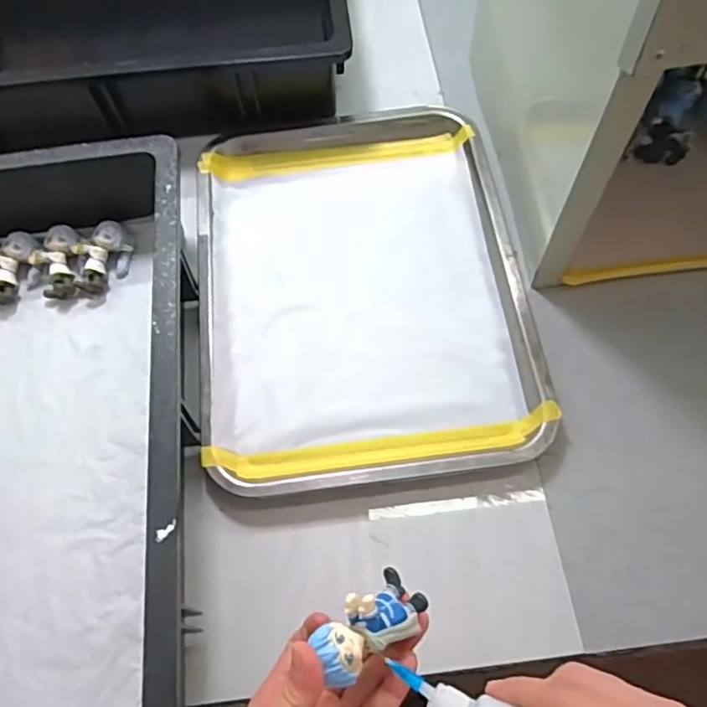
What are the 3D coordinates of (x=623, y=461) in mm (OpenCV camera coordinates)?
(199, 79, 449)

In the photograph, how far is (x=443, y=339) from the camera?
0.49 metres

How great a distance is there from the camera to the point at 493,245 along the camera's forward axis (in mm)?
519

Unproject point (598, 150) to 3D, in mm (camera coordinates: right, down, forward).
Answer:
(150, -124, 373)

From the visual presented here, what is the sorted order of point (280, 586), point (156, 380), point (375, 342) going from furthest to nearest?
1. point (375, 342)
2. point (280, 586)
3. point (156, 380)

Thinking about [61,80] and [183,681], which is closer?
[183,681]

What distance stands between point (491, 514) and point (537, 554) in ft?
0.13

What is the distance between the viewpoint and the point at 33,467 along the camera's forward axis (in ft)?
1.50

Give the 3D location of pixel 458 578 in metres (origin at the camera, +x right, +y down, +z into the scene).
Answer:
(0.072, 0.154, 0.419)

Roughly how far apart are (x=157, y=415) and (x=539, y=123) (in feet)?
1.34

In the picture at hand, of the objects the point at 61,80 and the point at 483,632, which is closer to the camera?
the point at 483,632

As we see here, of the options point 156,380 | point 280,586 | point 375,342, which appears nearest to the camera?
point 156,380

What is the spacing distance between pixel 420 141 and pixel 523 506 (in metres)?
0.35

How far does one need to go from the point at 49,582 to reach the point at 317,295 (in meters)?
0.29

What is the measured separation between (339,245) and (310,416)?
0.16 meters

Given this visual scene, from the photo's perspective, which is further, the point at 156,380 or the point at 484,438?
the point at 484,438

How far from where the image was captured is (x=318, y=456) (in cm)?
46.0

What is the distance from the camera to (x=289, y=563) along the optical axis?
42.9 cm

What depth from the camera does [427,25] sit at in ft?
2.18

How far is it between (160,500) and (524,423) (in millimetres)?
263

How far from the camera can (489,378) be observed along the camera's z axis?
0.47 meters

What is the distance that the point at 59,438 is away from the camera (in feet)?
1.52

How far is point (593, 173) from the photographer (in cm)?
39.0
